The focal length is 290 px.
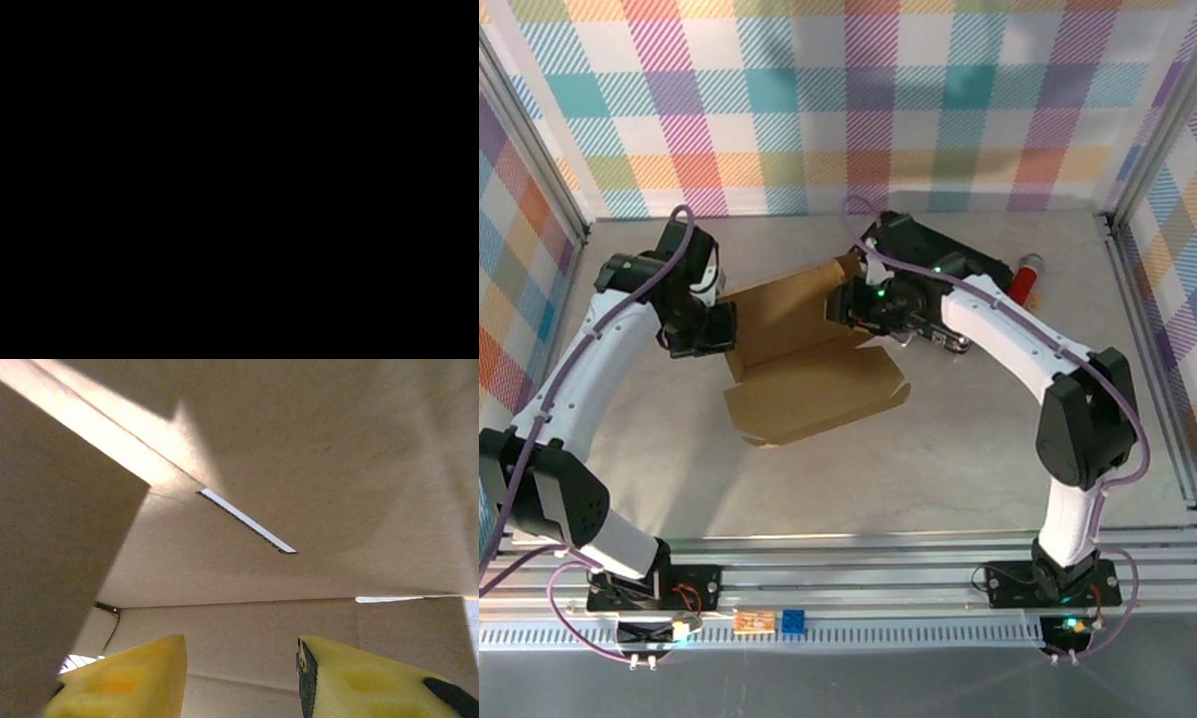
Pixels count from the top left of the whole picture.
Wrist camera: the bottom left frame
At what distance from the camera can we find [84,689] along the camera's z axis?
2.45 inches

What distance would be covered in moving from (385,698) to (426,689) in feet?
0.03

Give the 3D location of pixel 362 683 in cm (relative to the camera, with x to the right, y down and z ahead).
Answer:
(3.1, 3.5, 7.0)

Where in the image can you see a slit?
(247, 519)

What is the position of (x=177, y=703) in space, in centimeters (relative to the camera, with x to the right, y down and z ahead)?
(-1.7, 4.6, 8.2)

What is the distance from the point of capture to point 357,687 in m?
0.07

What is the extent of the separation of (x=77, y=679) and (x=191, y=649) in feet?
0.45

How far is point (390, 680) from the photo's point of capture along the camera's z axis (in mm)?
65

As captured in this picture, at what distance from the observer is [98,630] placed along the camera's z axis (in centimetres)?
24.2

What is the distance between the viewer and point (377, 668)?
0.07 meters

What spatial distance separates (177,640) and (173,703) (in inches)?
0.65

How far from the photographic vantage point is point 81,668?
0.231 ft

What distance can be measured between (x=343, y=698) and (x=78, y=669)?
2.37 inches

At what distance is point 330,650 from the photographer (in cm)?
7.8

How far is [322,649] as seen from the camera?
7.8 centimetres

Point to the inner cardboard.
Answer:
(247, 629)
